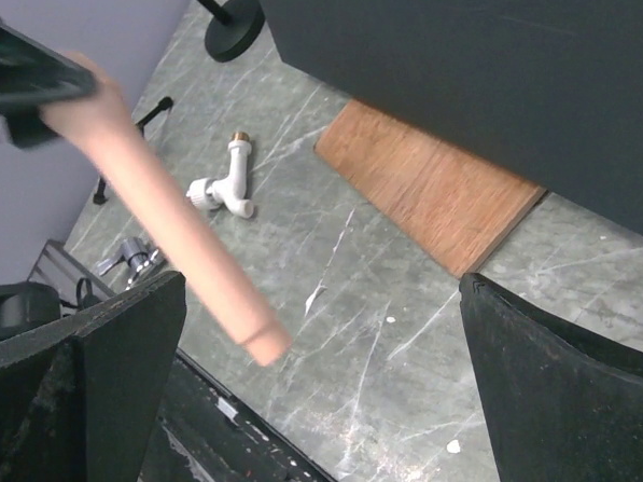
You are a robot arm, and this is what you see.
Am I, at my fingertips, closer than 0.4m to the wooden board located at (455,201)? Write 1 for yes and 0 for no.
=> 1
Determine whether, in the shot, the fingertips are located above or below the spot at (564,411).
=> above
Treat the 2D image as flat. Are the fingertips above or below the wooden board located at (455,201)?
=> below
